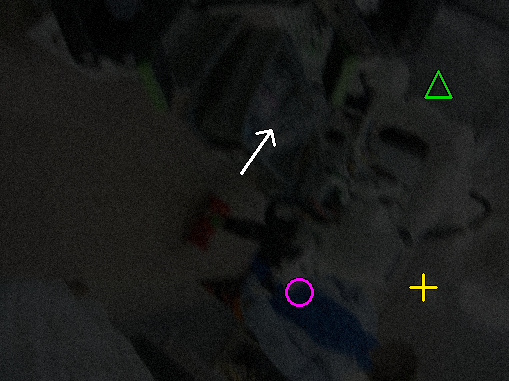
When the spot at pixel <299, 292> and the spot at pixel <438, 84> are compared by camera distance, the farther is the spot at pixel <438, 84>.
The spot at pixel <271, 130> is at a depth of 68 cm.
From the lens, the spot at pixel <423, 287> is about 393 cm away.
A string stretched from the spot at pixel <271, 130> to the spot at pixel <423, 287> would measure 463 cm.
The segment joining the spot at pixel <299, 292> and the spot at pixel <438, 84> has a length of 311 cm.
